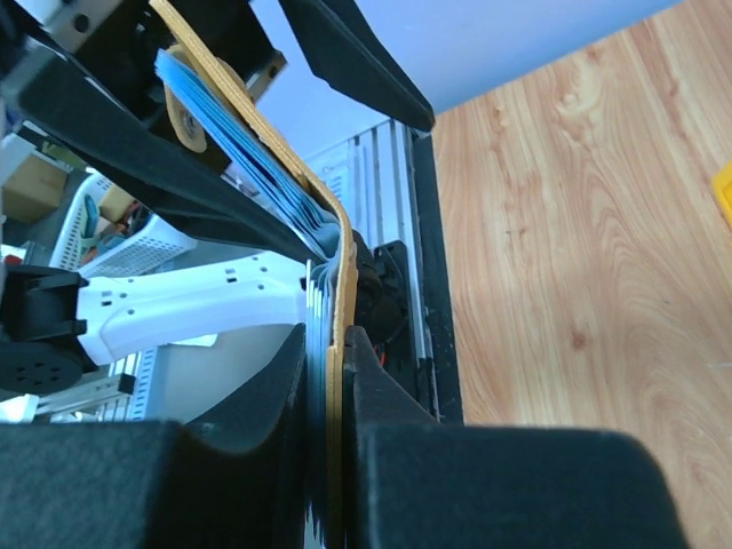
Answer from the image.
Tell me the distance from the viewpoint to the surface at (259,503).
[1] 1.0 inches
[2] 2.1 inches
[3] 4.3 inches
Answer: 2
Depth estimate for the surface at (682,422), please.
[1] 14.8 inches
[2] 24.5 inches
Answer: 1
what depth is the surface at (271,378) at
[1] 3.9 inches
[2] 5.6 inches
Answer: 1
Order the surface at (421,289) and the surface at (134,255) by distance to the camera: which is closest?
[1] the surface at (134,255)
[2] the surface at (421,289)
Answer: 2
